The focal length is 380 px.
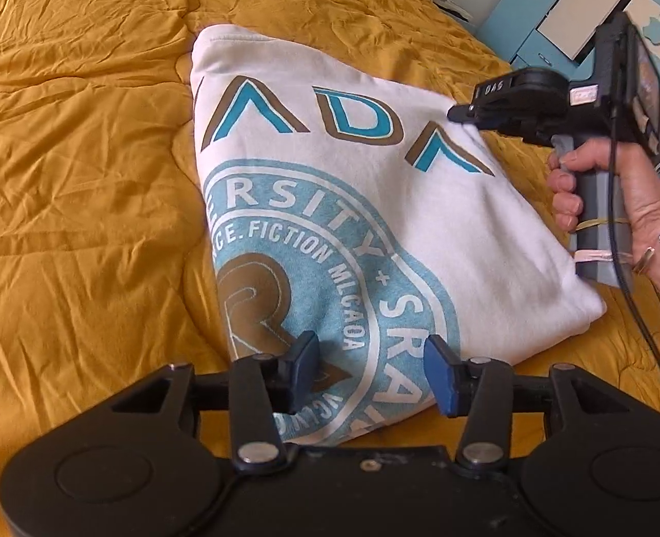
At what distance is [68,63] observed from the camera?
0.822 ft

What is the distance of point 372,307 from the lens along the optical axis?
0.598 ft

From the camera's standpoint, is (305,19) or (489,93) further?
(305,19)

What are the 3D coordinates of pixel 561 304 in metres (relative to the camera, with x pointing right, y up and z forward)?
(0.154, -0.026, 0.224)

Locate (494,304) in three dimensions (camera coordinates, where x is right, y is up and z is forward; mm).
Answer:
(93, -21, 203)

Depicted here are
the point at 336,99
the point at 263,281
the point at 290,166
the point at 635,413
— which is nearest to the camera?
the point at 635,413

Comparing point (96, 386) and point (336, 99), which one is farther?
point (336, 99)

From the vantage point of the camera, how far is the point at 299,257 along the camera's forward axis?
183mm

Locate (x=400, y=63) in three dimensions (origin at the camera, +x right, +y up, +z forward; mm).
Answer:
(88, 268, 448)

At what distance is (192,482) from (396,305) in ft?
0.476

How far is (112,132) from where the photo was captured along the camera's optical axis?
0.752 ft

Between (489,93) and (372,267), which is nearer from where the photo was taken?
(372,267)

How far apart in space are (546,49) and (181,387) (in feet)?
6.989

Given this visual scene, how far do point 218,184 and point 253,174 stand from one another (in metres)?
0.020

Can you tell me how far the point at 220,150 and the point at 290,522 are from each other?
205mm

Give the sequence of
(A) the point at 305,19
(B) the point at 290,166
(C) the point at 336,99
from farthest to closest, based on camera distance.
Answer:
(A) the point at 305,19, (C) the point at 336,99, (B) the point at 290,166

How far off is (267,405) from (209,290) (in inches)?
5.09

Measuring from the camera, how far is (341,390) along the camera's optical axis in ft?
0.518

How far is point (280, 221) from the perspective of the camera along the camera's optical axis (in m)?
0.190

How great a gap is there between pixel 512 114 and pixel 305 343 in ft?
0.751

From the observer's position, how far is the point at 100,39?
0.280m

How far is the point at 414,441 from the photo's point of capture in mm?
173

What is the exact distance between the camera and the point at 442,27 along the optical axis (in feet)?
2.530
